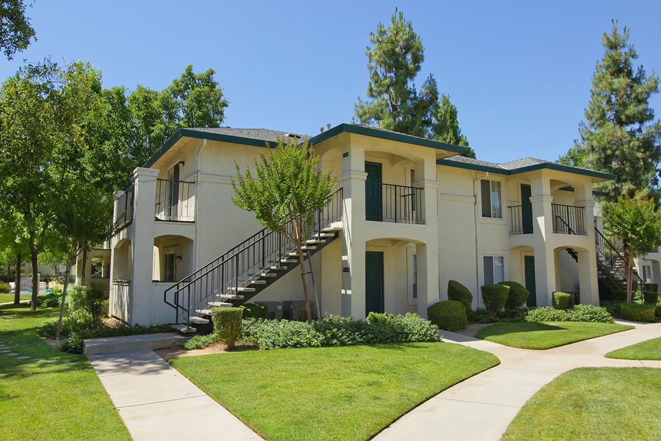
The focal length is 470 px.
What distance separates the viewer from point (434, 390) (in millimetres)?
6918

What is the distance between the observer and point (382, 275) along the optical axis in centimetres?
1579

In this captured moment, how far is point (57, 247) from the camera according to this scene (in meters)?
24.8

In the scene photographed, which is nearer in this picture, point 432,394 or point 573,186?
point 432,394

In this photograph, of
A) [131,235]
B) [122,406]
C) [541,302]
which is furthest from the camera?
[541,302]

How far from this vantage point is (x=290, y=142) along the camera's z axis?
13.7m

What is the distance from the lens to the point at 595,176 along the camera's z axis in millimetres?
18828

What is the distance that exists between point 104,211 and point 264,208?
488 cm

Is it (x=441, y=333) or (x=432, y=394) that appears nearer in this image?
(x=432, y=394)

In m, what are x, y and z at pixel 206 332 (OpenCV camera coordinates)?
(-3.15, 2.84, 11.98)

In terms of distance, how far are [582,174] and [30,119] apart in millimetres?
20213

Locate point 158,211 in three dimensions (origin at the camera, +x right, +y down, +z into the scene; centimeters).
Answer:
(-661, -33, 1814)

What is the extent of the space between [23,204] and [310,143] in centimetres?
1508

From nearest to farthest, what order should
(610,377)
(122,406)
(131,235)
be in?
(122,406), (610,377), (131,235)

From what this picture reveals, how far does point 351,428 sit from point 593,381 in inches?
176

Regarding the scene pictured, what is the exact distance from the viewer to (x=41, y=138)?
16.2 meters

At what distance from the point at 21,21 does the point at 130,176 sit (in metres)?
10.9

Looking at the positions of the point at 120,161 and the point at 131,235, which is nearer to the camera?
the point at 131,235

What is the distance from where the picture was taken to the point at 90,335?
1084cm

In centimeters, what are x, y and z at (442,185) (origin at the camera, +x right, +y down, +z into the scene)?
(414, -130, 1745)

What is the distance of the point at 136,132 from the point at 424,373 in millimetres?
22742

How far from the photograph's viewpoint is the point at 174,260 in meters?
16.3

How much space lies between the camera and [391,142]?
14.0m
